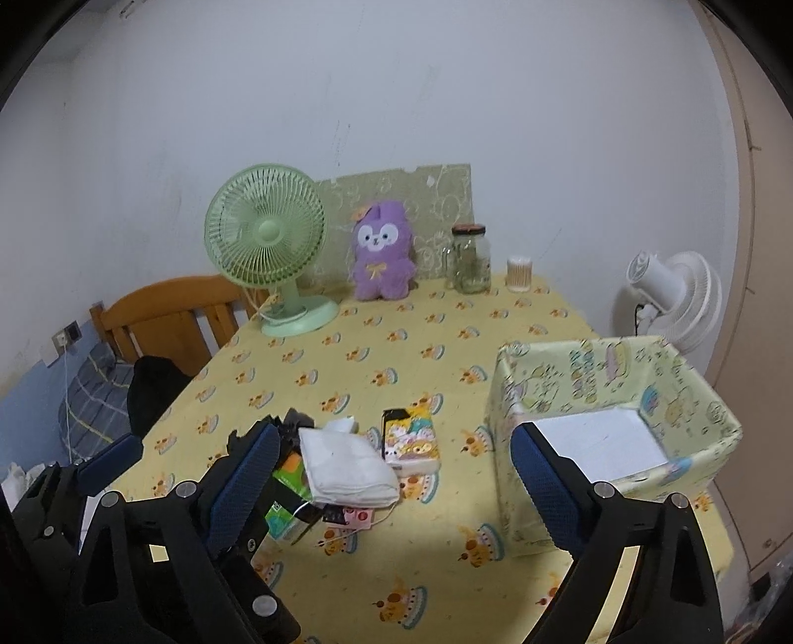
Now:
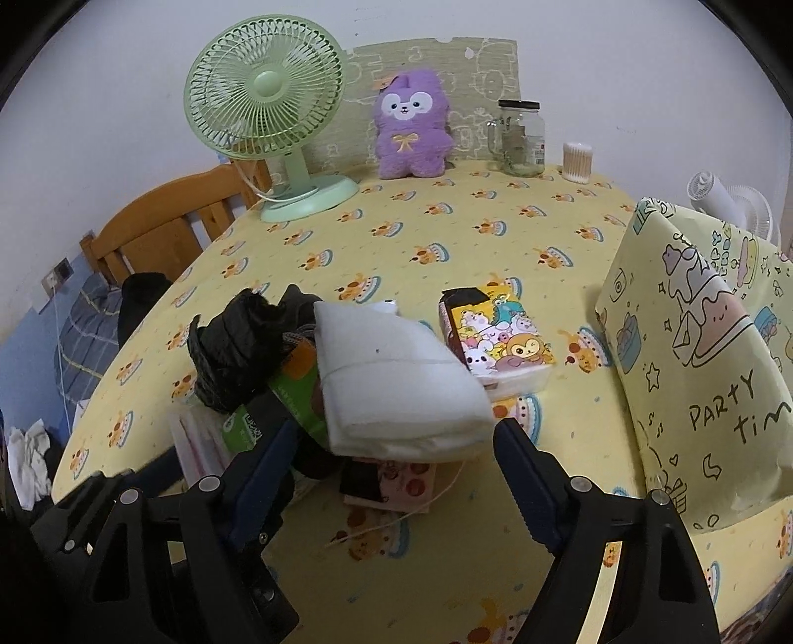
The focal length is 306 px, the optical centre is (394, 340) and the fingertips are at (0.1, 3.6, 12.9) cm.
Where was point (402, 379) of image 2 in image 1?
[344, 466]
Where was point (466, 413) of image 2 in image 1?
[379, 483]
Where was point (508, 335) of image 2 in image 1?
[413, 440]
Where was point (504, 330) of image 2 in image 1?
[412, 437]
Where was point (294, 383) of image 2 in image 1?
[290, 474]
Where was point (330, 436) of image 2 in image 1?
[312, 492]
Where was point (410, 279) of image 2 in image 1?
[369, 397]
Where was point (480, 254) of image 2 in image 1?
[419, 376]
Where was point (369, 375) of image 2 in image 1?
[328, 465]
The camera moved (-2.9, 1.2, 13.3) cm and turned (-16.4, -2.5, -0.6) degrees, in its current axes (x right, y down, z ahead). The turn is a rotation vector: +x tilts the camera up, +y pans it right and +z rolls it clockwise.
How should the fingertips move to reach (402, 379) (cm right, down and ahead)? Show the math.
Same point in image 1: (344, 466)
Lens distortion: too large to triangulate
Depth ~ 12.2 cm
Right of the camera = (x - centre x) * depth / focal length = (402 - 394) * 12.2 / 306 = 0.3 cm
Down from the camera = (y - centre y) * depth / focal length = (379 - 340) * 12.2 / 306 = 1.6 cm
Offset = (right, down, depth) - fingertips = (0.3, 1.6, 12.2) - (0.1, 3.6, 12.9) = (0.2, -2.0, -0.7) cm
If I closed now, would that point be between the fingertips? no
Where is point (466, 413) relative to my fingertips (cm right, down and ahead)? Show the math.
Same point in image 1: (379, 483)
Lens distortion: too large to triangulate
Depth ~ 11.7 cm
Right of the camera ~ 2.9 cm
Down from the camera ~ 2.9 cm
Offset = (right, down, depth) - fingertips = (2.9, 2.9, 11.7) - (0.1, 3.6, 12.9) = (2.8, -0.7, -1.2) cm
If I closed now, would that point be between the fingertips? maybe
